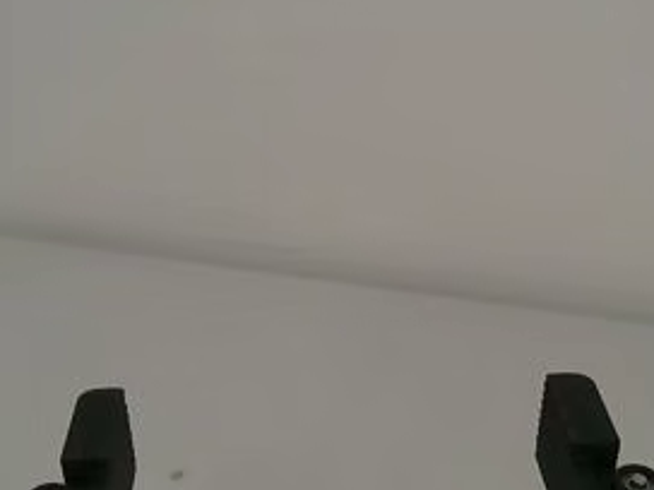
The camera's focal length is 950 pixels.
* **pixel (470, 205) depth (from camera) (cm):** 42.1
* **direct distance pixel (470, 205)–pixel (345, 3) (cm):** 10.3
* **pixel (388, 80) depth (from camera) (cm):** 40.1
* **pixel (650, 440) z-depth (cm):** 34.3
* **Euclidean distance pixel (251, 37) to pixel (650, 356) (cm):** 21.4
